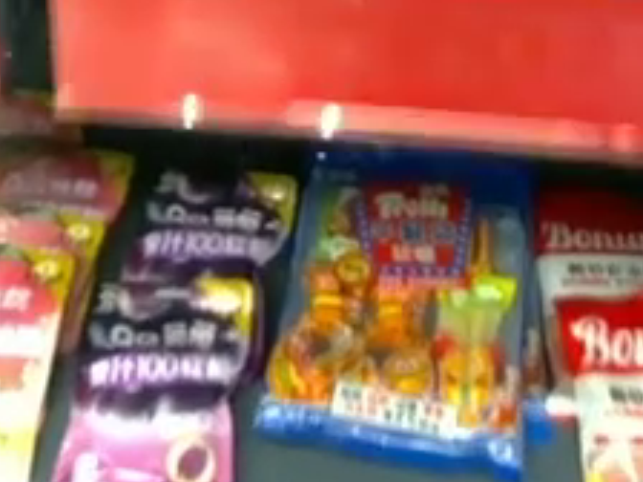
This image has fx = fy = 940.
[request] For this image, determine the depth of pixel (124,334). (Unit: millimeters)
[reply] About 612 mm.
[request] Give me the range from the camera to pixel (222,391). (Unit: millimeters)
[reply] Roughly 584 mm.
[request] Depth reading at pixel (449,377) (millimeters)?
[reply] Estimated at 578 mm.
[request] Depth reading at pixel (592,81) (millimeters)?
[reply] About 230 mm.
